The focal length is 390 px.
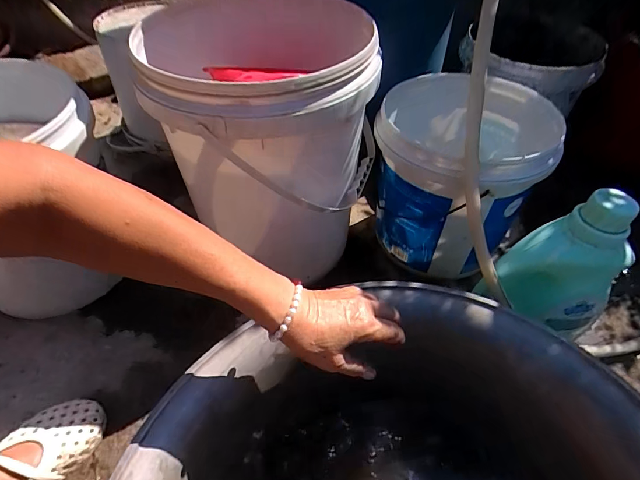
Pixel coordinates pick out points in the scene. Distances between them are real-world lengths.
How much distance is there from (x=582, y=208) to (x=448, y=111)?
0.35 m

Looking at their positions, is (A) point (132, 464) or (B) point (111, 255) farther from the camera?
(A) point (132, 464)

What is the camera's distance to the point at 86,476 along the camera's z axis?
0.49 meters

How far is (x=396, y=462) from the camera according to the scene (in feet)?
1.55

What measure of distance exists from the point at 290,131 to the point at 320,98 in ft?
0.15

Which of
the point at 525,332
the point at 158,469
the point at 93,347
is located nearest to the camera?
the point at 158,469

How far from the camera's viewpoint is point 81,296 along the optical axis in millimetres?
628

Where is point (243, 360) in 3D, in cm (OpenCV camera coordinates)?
(-8.3, 13.1, 42.0)

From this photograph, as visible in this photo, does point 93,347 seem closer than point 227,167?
No

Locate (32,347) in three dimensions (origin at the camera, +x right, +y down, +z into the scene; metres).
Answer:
(-0.449, 0.168, 0.604)

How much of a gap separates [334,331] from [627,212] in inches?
13.58

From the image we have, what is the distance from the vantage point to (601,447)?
1.327ft

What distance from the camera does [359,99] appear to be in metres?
0.44

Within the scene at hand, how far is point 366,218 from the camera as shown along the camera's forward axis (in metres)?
0.81

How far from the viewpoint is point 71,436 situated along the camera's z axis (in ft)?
1.59

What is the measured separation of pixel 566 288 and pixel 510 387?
0.448ft

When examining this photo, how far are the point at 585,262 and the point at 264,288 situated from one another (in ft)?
1.22

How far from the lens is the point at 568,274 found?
18.00 inches

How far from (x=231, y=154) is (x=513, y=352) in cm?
39.4

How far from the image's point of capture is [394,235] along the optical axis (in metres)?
0.67

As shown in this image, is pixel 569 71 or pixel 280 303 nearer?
pixel 280 303

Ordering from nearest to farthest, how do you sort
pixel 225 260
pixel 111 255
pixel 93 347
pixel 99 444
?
1. pixel 111 255
2. pixel 225 260
3. pixel 99 444
4. pixel 93 347

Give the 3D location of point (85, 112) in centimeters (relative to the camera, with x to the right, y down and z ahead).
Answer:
(-32.5, -17.7, 53.7)
